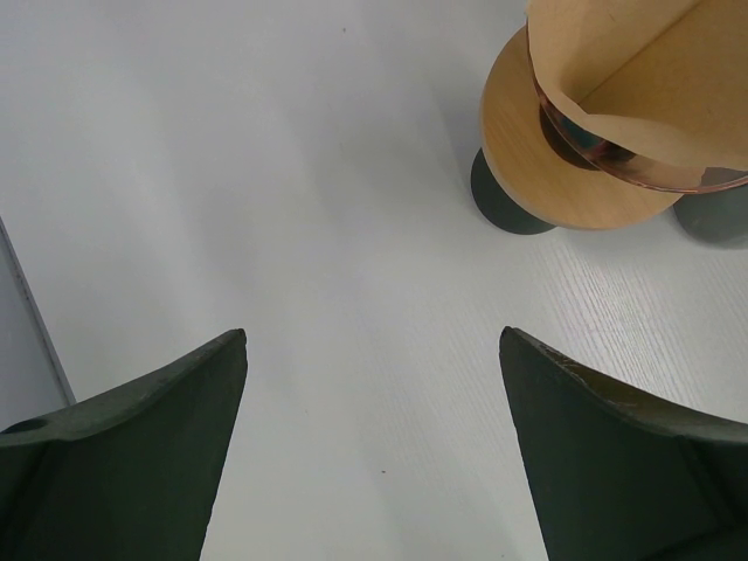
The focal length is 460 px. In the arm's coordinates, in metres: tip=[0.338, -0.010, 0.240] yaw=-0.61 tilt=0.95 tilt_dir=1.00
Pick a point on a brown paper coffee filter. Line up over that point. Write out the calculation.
Brown paper coffee filter: pixel (648, 75)
Going straight down, the gripper lands at: (394, 324)
Offset right in the image ~ 0.126 m
Offset up in the image ~ 0.118 m
Image right, in the arm's axes = (cos(yaw), sin(yaw)) = (cos(-0.61), sin(-0.61)) = (0.820, -0.573)
Image up, in the arm's axes = (-sin(yaw), cos(yaw)) = (0.573, 0.820)
Move = offset right * image right + offset up * image up = 0.126 * (0.820, -0.573) + 0.118 * (0.573, 0.820) = (0.171, 0.025) m
Goal = tip + move = (0.338, -0.010) + (0.171, 0.025) = (0.509, 0.015) m
Distance to move = sqrt(0.171**2 + 0.025**2) = 0.173 m
Already lined up (within 0.02 m)? 0.173 >= 0.02, so no
